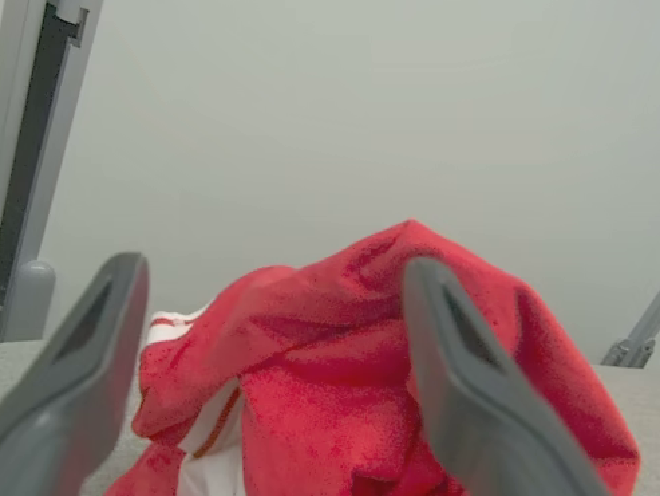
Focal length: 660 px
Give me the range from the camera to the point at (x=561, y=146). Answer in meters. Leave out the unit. 0.933
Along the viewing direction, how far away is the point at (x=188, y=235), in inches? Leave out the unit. 28.5
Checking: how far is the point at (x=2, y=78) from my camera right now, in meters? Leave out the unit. 0.551
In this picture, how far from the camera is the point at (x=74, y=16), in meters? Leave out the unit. 0.555
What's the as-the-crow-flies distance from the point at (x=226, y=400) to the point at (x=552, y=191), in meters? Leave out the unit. 0.834
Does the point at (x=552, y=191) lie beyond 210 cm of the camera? No
